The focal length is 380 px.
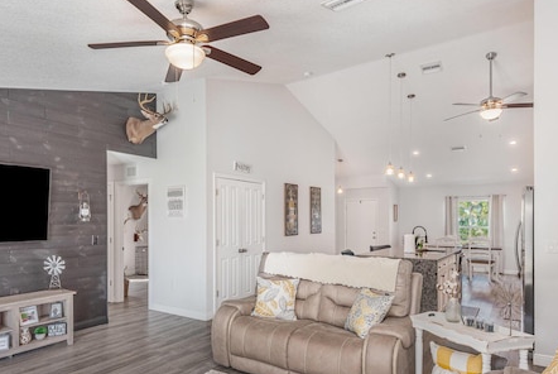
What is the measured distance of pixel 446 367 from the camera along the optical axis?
263cm

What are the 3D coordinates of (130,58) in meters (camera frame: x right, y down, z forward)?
(-1.59, -1.36, 3.96)

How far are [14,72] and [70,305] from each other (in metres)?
2.55

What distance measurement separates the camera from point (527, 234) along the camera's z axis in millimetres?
3971

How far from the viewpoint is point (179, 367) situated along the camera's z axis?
3.45m

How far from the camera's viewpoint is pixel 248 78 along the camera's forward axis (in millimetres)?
5848

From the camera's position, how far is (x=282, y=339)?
308 centimetres

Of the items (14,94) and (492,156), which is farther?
(492,156)

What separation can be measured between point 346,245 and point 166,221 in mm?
7733

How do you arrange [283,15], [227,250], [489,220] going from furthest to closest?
[489,220] > [227,250] > [283,15]

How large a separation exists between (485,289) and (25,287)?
8.10 meters

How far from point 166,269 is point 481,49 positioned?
528 centimetres

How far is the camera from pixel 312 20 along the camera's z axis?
3758mm

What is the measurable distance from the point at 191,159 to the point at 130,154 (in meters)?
0.91

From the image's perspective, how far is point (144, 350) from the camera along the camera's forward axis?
3.85m

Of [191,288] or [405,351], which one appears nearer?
[405,351]

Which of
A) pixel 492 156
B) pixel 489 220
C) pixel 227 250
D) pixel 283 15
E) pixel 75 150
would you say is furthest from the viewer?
pixel 489 220

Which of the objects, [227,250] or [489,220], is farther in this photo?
[489,220]

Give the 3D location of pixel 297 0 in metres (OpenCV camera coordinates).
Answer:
(0.13, -1.54, 3.30)

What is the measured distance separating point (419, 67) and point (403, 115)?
5.30 ft

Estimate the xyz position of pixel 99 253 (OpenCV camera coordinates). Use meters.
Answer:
(-2.45, 0.90, 4.85)

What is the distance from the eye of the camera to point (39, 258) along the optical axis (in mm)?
4166

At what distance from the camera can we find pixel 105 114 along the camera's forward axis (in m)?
5.07
